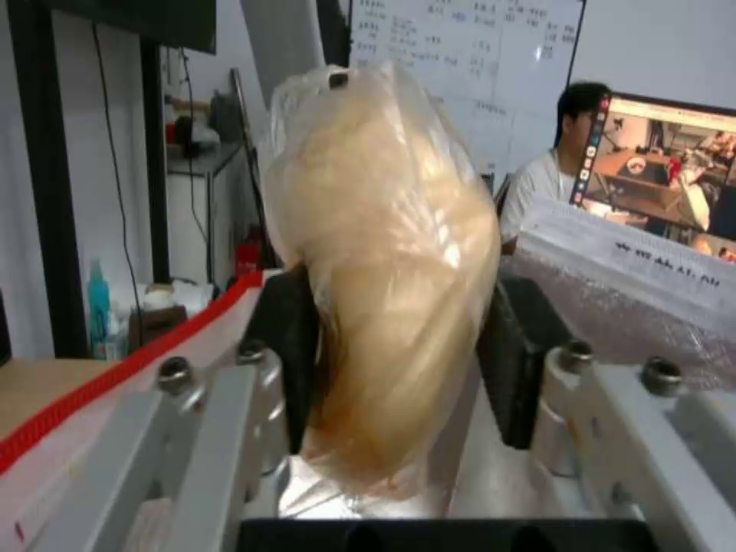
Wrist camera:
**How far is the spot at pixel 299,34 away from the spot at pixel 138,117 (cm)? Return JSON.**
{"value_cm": 59.5}

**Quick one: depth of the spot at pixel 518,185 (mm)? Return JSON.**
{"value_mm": 1858}

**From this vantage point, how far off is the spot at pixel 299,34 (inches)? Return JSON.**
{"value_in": 54.3}

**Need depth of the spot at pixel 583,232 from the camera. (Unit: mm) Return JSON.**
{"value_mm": 269}

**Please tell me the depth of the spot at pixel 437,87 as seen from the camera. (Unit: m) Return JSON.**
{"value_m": 2.670}

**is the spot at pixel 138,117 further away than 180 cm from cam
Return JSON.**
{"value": false}

